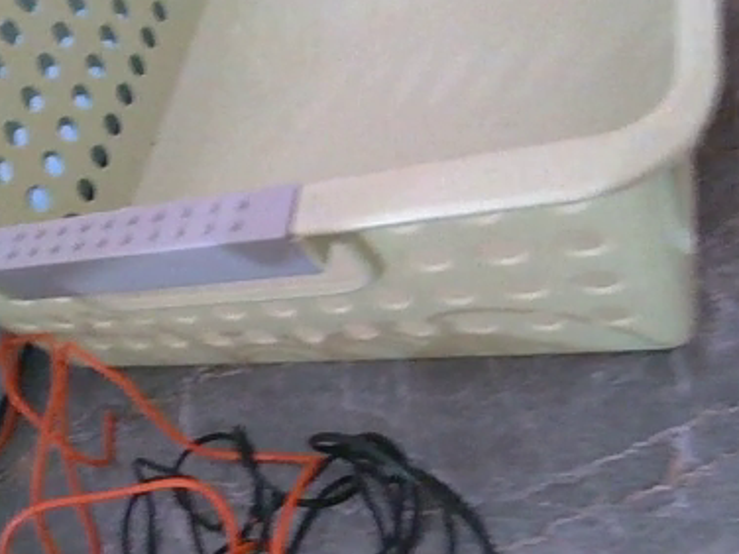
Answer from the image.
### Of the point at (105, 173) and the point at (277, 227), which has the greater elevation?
The point at (277, 227) is higher.

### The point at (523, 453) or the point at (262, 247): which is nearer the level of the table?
It's the point at (523, 453).

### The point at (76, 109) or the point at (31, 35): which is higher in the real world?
The point at (31, 35) is higher.

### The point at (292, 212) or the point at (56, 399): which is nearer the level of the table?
The point at (56, 399) is lower.

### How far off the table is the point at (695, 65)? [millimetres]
Its height is 83 mm.

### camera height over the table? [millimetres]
The camera is at 169 mm.

